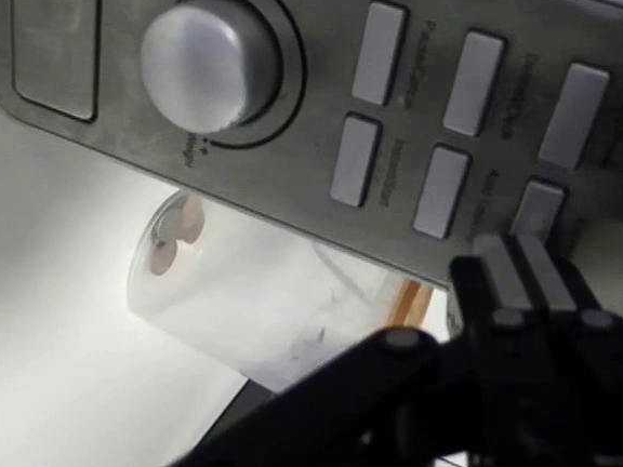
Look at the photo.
The round knob never gets reached by a sideways scan starting at the image centre if the scan goes which way, left or right?
A) right B) left
A
If the photo were flipped vertically, which side would the round knob be on, right or left?
A) left B) right
A
